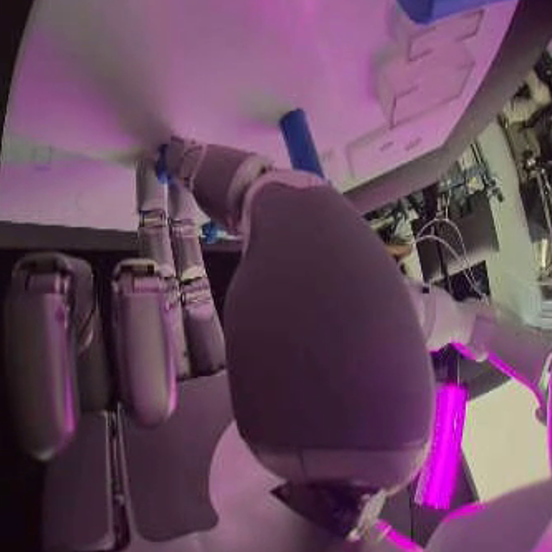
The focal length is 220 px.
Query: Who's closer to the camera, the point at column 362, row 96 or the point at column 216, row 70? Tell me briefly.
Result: The nearer one is the point at column 216, row 70.
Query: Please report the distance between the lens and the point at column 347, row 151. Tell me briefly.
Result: Somewhere near 21 centimeters.
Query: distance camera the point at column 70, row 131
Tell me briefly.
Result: It's roughly 7 centimeters from the lens.
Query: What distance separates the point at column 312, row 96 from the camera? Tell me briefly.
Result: Somewhere near 12 centimeters.
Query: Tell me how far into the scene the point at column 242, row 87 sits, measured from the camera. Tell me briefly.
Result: I'd say 10 centimeters.
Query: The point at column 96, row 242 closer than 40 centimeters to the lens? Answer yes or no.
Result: yes
